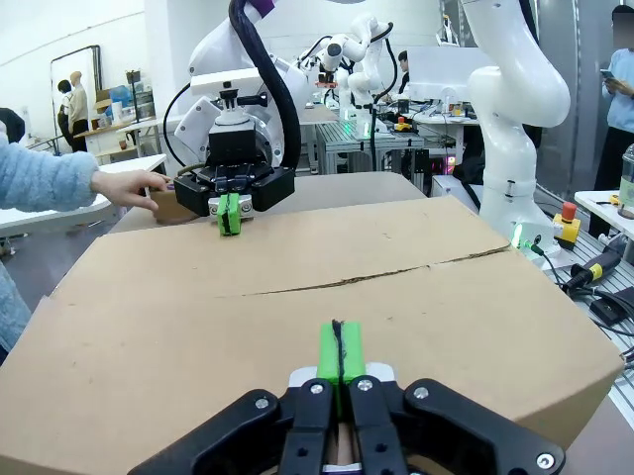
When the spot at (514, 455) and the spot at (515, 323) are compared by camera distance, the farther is the spot at (515, 323).
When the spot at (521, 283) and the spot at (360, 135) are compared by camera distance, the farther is the spot at (360, 135).
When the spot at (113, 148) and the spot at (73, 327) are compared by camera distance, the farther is the spot at (113, 148).
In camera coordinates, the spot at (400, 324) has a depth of 17.4 centimetres.
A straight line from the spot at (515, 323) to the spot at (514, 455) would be 11.3 centimetres long.
